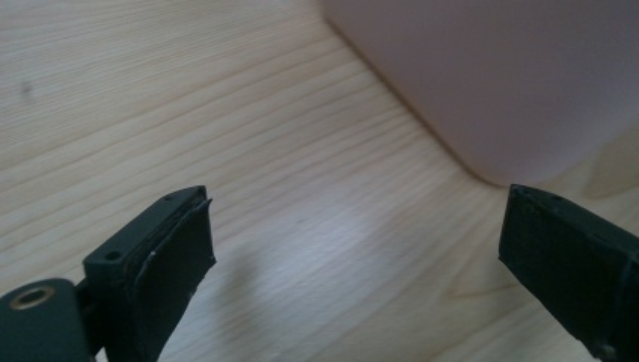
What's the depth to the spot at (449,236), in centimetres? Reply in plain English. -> From the lens, the spot at (449,236) is about 12.6cm away.
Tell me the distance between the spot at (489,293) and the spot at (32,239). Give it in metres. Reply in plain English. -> Taking depth into account, the spot at (489,293) and the spot at (32,239) are 0.171m apart.
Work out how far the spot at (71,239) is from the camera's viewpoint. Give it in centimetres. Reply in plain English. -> The z-distance from the camera to the spot at (71,239) is 12.4cm.
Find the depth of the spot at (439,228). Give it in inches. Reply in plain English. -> Looking through the camera, the spot at (439,228) is about 5.0in away.
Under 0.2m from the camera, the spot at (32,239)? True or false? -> true
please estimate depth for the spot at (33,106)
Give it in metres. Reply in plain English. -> The range from the camera to the spot at (33,106) is 0.153m.
